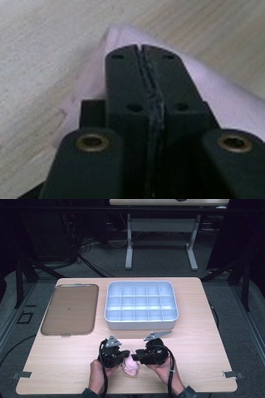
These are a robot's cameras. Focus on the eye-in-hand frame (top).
For this image, determine the depth of the surface at (26, 138).
Answer: ~4.6 inches
For this image, determine the depth of the surface at (209, 50).
Answer: ~5.9 inches
For this image, determine the depth of the surface at (83, 32).
Answer: ~5.4 inches
For this image, determine the depth of the surface at (13, 37).
Answer: ~5.1 inches
For this image, determine the depth of the surface at (32, 183).
Answer: ~4.5 inches
For this image, determine the depth of the surface at (34, 144).
Answer: ~4.6 inches
